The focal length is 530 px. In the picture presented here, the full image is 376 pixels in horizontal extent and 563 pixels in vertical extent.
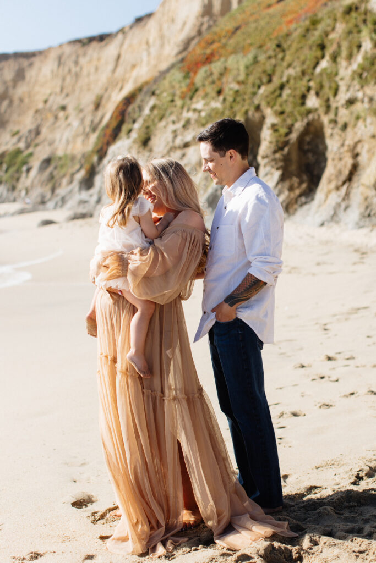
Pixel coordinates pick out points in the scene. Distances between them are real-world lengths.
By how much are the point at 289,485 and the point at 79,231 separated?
16168 mm

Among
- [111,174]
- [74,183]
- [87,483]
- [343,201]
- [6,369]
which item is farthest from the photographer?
[74,183]

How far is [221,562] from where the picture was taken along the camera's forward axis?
2236 millimetres

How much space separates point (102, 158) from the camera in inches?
1049

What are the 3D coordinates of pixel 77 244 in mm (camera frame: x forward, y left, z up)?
(15422, 3192, 1077)

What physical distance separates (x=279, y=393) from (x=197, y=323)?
2569 mm

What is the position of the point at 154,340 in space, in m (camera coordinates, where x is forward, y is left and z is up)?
(2.63, 0.17, -0.29)

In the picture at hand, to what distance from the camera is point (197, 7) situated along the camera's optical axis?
29.2 m

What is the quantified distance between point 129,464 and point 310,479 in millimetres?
1147

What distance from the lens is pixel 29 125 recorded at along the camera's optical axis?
41812 millimetres

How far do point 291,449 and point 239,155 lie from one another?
1883mm

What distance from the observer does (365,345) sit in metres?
5.06

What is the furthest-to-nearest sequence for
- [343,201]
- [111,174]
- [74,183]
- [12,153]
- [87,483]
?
[12,153]
[74,183]
[343,201]
[87,483]
[111,174]

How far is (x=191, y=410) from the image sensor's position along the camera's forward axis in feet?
8.64

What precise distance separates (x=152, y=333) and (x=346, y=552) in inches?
50.5

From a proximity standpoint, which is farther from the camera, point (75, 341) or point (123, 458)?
point (75, 341)

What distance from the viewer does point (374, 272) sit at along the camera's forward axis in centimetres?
810

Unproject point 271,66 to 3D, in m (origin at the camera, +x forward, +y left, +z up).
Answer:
(16.17, -2.54, 6.55)

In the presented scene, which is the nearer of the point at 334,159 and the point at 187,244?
the point at 187,244

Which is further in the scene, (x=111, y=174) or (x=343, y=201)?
(x=343, y=201)

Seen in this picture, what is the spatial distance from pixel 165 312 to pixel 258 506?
1.07 m

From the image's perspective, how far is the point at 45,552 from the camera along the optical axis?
2.44 m

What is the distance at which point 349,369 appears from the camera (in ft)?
14.8
